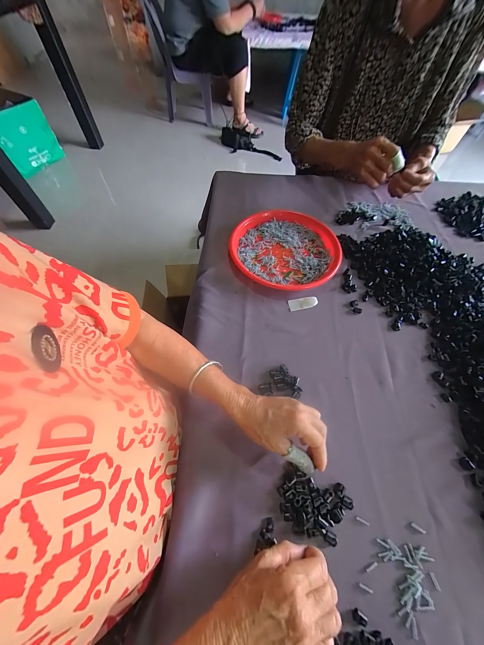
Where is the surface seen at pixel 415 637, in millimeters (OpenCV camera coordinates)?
(188, 341, 249)

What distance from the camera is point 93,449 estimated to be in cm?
18.9

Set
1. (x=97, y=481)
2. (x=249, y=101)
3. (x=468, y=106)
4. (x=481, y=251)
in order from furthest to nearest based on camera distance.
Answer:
(x=249, y=101) → (x=468, y=106) → (x=481, y=251) → (x=97, y=481)

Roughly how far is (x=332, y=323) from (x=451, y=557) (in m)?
0.338

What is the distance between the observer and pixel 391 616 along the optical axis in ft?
0.846

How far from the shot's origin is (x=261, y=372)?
39.4 cm

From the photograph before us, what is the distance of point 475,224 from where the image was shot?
564 mm

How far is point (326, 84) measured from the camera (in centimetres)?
53.7

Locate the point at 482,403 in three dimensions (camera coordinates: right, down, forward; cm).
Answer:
(37.2, 12.6, 35.6)

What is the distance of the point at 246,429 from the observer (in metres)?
0.284

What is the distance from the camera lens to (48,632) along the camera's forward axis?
14.1 cm

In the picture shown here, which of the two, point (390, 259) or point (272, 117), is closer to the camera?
point (390, 259)

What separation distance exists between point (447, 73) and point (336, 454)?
0.817 metres

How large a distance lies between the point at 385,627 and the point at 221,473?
233 mm

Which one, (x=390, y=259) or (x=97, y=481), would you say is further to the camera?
(x=390, y=259)

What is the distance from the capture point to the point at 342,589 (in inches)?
10.47

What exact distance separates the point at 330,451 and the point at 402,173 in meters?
0.554

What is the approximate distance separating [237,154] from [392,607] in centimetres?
217.0

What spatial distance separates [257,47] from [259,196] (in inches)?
52.58

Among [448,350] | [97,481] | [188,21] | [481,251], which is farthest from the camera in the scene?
[188,21]

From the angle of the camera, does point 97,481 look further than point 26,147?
No

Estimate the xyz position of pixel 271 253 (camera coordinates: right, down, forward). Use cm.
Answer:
(6.6, -15.7, 52.1)

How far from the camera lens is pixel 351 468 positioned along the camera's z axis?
12.89 inches
